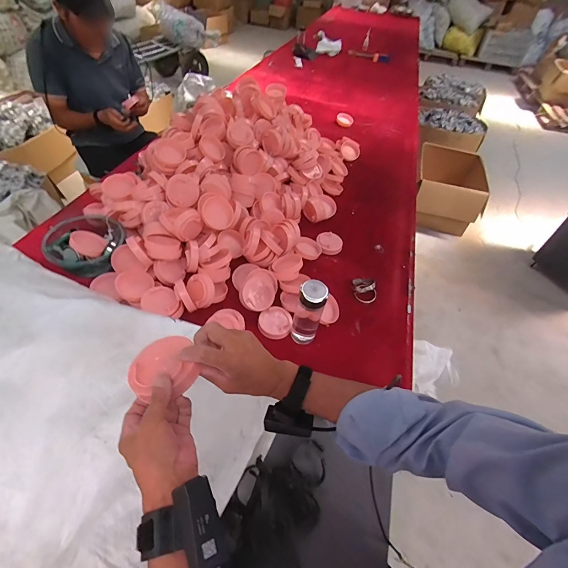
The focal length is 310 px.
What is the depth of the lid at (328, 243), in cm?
111.1
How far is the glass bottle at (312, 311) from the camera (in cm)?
80.8
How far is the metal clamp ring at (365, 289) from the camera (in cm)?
99.6
